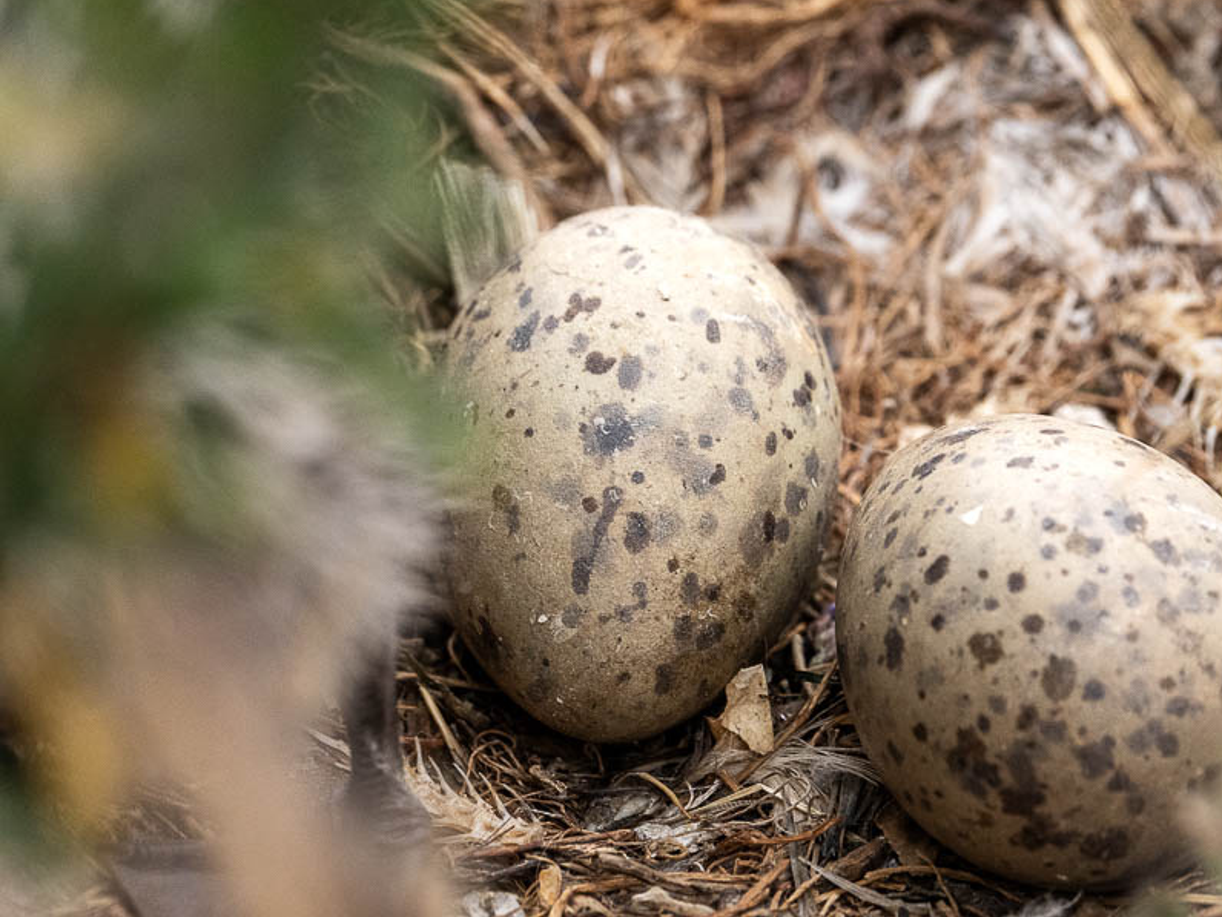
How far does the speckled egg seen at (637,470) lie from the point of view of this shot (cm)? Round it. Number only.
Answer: 24
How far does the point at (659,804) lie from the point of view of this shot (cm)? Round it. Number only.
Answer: 25
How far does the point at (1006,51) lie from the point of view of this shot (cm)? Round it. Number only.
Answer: 34
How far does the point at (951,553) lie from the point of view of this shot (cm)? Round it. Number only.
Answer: 23
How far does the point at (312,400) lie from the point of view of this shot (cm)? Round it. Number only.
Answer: 19
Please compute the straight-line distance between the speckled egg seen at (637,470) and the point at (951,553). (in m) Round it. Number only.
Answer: 0.04
